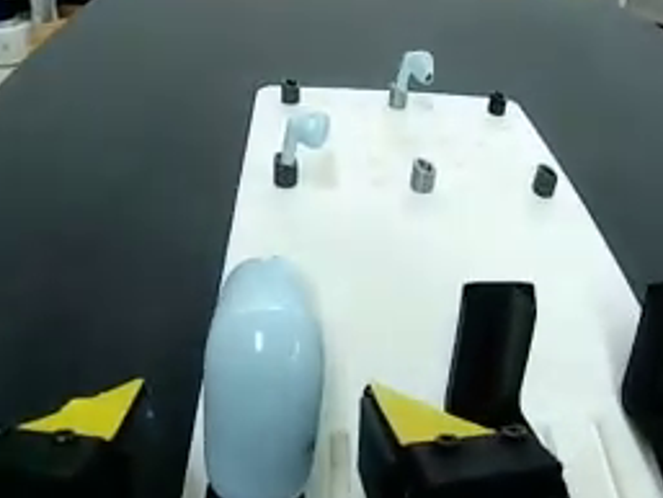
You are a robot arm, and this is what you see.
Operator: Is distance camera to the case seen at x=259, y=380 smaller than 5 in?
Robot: yes
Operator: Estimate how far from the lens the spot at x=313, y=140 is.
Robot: approximately 8.4 in
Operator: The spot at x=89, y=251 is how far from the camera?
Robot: approximately 8.0 in
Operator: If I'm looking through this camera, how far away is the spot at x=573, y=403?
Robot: approximately 6.2 in
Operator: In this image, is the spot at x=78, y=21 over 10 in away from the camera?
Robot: yes
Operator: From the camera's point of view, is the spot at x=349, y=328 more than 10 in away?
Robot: no
